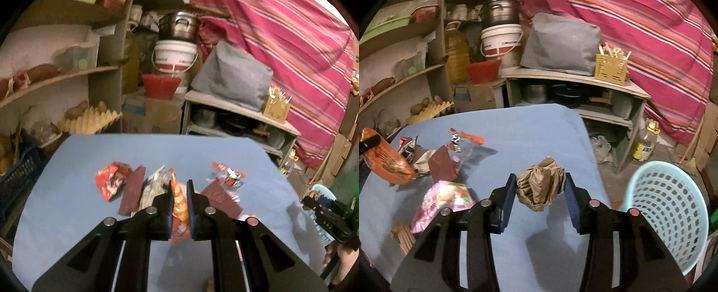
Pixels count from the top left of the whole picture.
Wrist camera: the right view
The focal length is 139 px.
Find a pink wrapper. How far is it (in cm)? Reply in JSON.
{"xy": [444, 202], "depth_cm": 14.8}
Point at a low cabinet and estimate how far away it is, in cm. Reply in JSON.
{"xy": [574, 94], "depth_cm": 70.6}
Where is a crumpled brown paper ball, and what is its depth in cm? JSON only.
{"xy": [540, 186], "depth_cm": 10.8}
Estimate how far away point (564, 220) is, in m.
0.165
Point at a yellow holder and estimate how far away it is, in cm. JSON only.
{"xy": [611, 66], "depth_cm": 50.4}
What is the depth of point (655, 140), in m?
0.749
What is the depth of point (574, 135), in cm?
31.5
